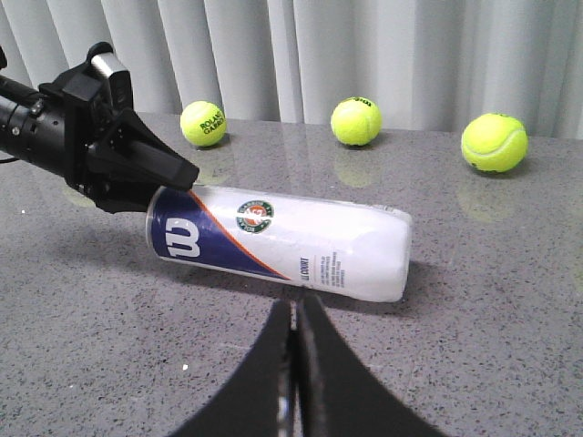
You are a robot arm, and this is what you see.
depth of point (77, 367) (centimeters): 33.2
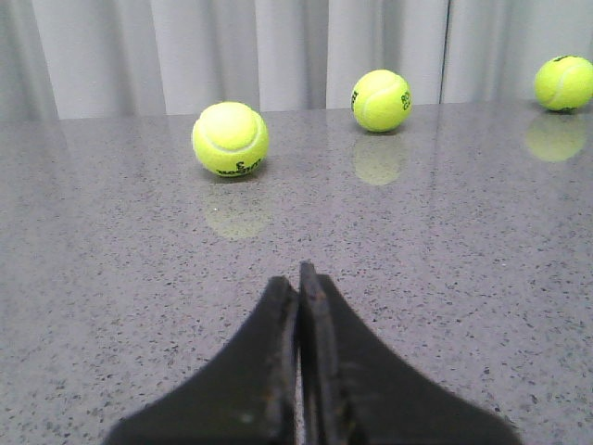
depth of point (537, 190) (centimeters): 36.5
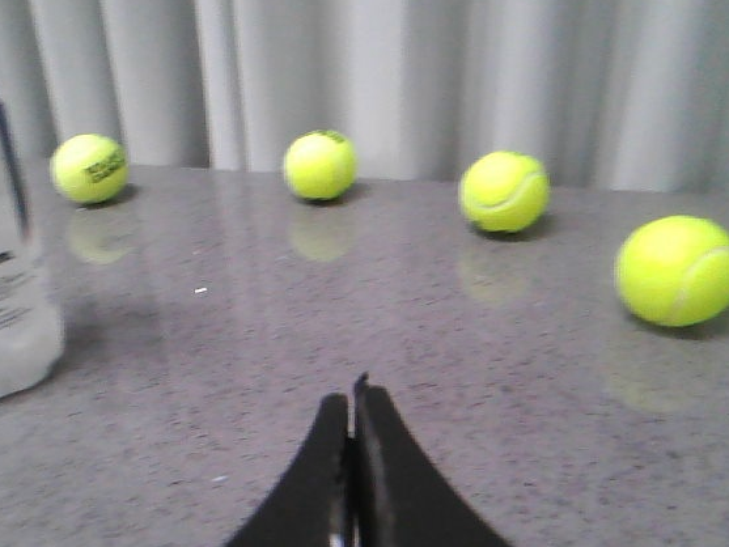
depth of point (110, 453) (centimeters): 32.6
